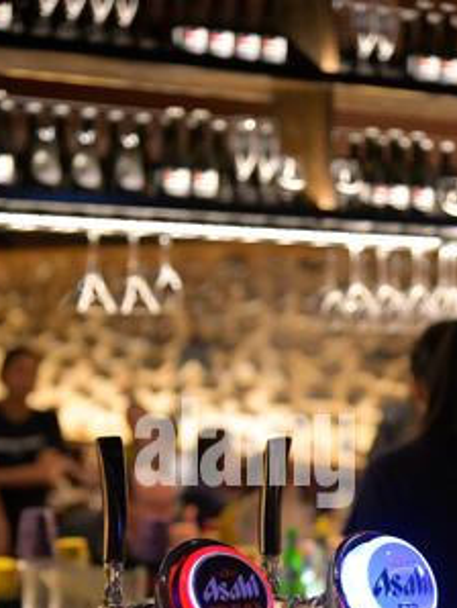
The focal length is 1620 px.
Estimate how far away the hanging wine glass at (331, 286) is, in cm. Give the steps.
Edges: (335, 247), (330, 316)
True size ≈ 21.4 cm
Apparent size = √((335 − 330)² + (316 − 247)²) = 69 px
Depth = focal length × true size / apparent size = 1620 × 21.4 / 69 = 502.4 cm
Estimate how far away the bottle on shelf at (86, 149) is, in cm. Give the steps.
Edges: (82, 108), (90, 191)
True size ≈ 24.1 cm
Apparent size = √((90 − 82)² + (191 − 108)²) = 83 px
Depth = focal length × true size / apparent size = 1620 × 24.1 / 83 = 470.4 cm
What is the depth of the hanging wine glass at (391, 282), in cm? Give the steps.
Edges: (383, 248), (395, 324)
True size ≈ 24.9 cm
Apparent size = √((395 − 383)² + (324 − 248)²) = 77 px
Depth = focal length × true size / apparent size = 1620 × 24.9 / 77 = 523.9 cm
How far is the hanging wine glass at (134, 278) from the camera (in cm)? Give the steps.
Edges: (132, 234), (132, 314)
True size ≈ 21.5 cm
Apparent size = 314 − 234 = 80 px
Depth = focal length × true size / apparent size = 1620 × 21.5 / 80 = 435.4 cm
